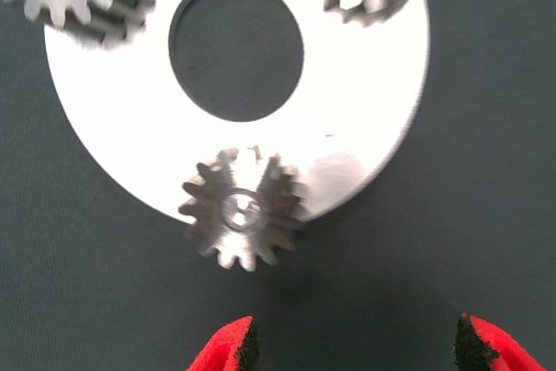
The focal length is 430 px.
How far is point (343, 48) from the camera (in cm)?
15.2
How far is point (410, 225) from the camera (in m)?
0.179
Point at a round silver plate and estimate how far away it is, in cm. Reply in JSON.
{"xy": [342, 124], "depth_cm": 15.9}
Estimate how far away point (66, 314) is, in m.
0.183
